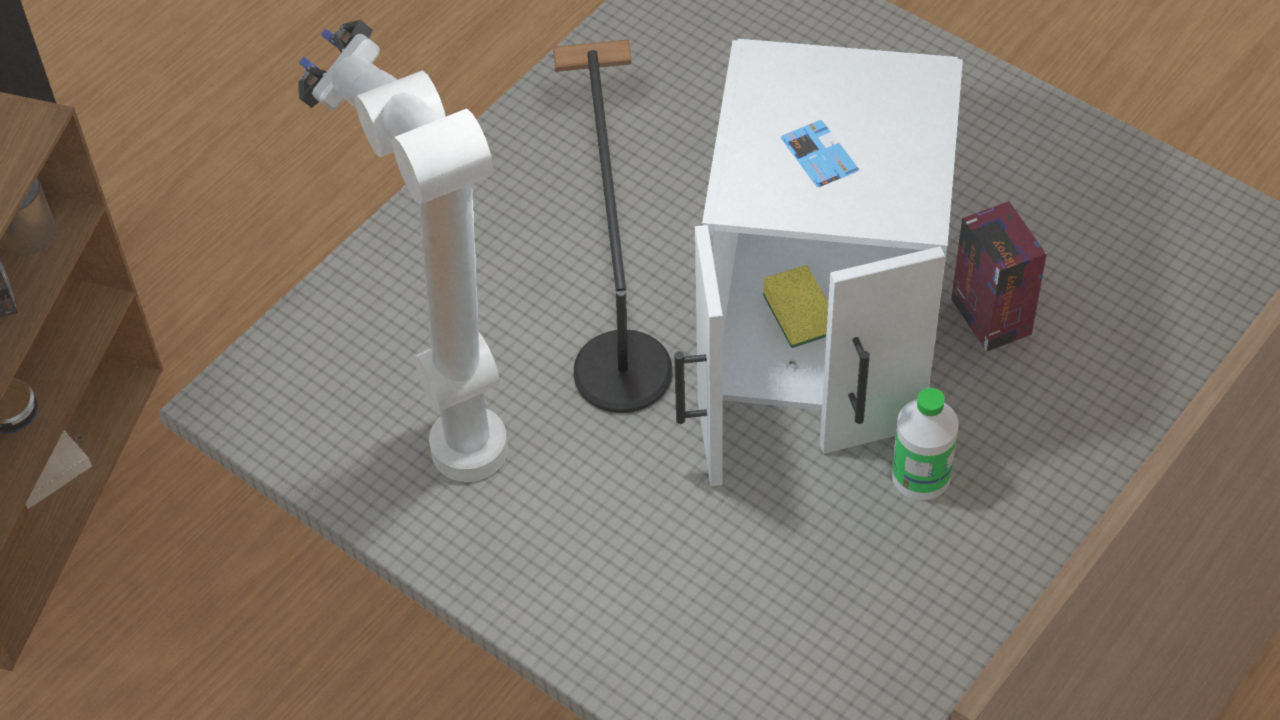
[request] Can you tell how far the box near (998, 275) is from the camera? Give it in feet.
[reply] roughly 8.6 ft
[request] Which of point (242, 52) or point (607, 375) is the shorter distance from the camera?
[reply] point (607, 375)
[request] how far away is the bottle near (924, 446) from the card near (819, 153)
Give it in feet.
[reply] roughly 1.1 ft
